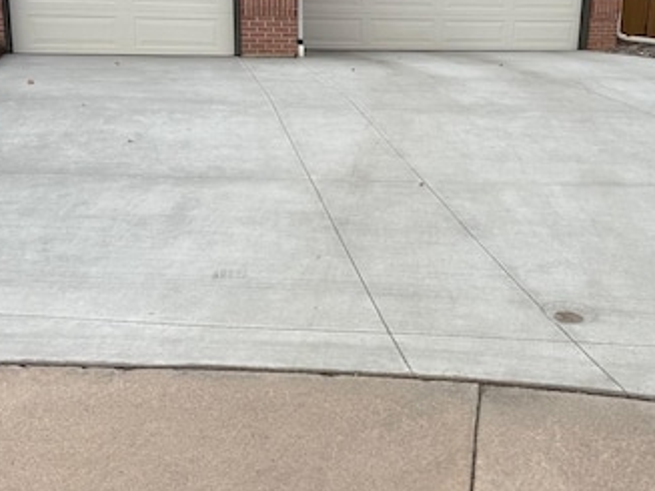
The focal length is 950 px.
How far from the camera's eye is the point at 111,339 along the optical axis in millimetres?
5274

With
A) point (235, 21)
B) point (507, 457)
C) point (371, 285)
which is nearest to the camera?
point (507, 457)

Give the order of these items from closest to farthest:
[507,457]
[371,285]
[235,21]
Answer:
[507,457] → [371,285] → [235,21]

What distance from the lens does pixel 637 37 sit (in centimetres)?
1830

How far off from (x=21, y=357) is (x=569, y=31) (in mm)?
13247

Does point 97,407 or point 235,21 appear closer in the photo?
point 97,407

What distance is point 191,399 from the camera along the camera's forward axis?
463 centimetres

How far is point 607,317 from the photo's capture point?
557 cm

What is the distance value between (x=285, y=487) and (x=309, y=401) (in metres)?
0.72

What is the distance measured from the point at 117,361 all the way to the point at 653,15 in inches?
646

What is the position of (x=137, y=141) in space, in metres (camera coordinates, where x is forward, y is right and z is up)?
(8.42, -1.65, 0.91)

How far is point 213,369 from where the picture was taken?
4.93 metres

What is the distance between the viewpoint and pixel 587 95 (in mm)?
10778

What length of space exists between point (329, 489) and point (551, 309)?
90.3 inches

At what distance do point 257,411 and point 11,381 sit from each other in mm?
1279

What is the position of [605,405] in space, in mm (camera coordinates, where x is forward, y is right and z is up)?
(4577, 1354, -779)

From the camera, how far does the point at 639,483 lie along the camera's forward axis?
391cm

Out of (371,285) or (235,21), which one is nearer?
(371,285)

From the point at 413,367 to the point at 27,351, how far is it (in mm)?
2035

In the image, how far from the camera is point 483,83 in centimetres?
1132

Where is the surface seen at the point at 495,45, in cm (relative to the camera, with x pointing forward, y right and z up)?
(1588, 284, 338)

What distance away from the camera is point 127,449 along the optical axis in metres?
4.20
